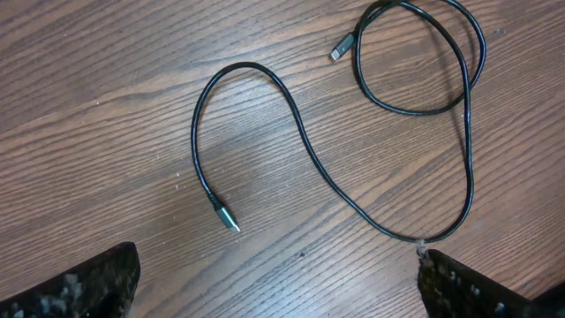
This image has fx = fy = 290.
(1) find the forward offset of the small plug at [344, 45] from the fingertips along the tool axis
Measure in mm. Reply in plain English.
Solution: The forward distance from the fingertips along the tool axis to the small plug at [344, 45] is 214 mm.
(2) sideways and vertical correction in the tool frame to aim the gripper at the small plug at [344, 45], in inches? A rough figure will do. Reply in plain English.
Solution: The alignment correction needed for the small plug at [344, 45] in the gripper's frame is 2 in right and 2 in up.
